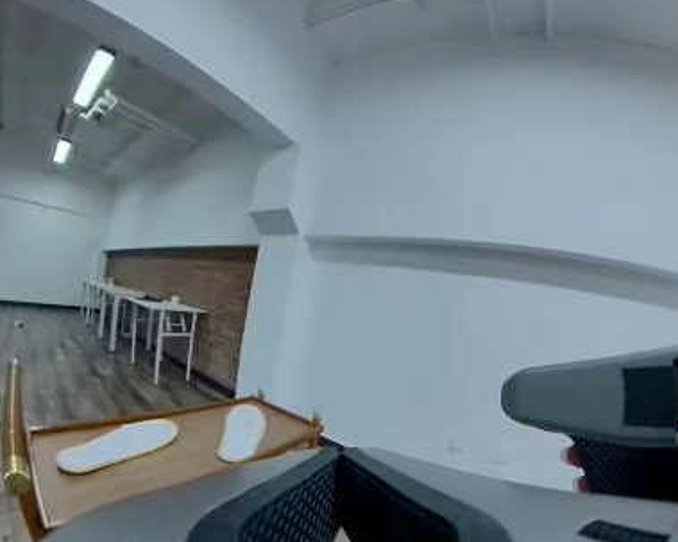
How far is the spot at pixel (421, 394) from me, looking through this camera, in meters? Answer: ~1.46 m
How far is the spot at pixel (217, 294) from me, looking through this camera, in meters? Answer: ~2.59 m
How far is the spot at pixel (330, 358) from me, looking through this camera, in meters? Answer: ~1.82 m
